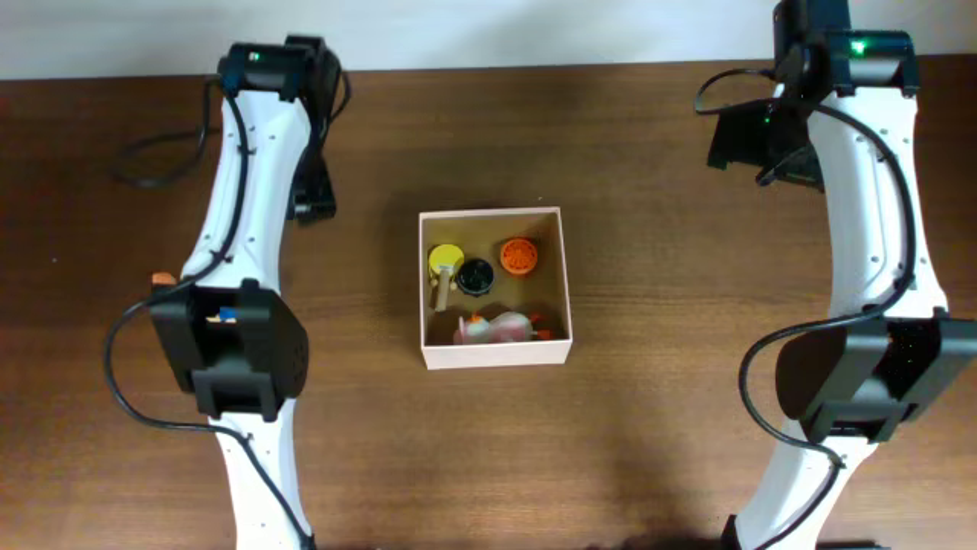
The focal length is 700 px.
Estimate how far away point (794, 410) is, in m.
0.55
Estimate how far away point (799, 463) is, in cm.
58.0
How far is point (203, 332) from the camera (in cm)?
57.1
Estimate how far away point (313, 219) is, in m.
0.80
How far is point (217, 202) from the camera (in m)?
0.55
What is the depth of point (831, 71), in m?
0.53
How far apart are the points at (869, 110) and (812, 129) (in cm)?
4.8
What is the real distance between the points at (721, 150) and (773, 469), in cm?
33.3
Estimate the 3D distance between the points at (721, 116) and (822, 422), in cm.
35.8
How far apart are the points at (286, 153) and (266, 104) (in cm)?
4.4
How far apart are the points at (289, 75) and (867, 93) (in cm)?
46.3
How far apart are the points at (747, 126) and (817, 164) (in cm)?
7.9
